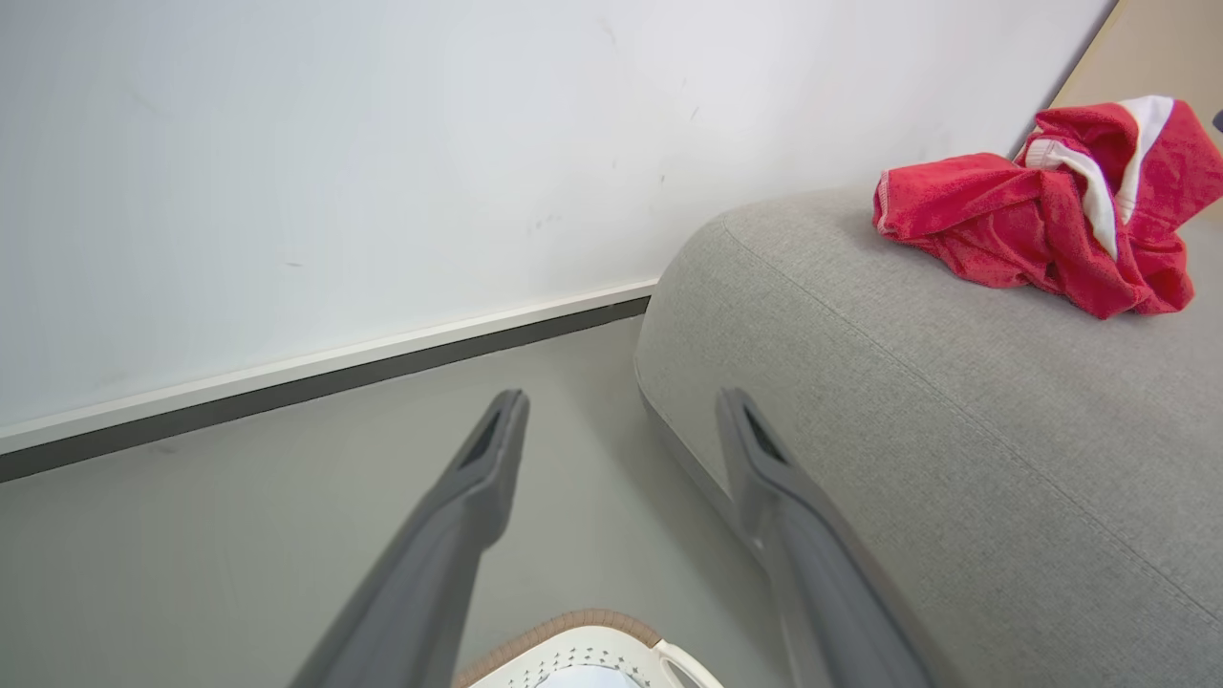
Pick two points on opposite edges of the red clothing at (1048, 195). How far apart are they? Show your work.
True span ~ 14.3 cm
Opposite edges: (1040, 113), (1059, 293)
Apparent span = sqrt((1059 - 1040)**2 + (293 - 113)**2) = 181 px
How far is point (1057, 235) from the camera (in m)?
0.336
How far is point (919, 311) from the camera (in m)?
0.360
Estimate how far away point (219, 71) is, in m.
0.365
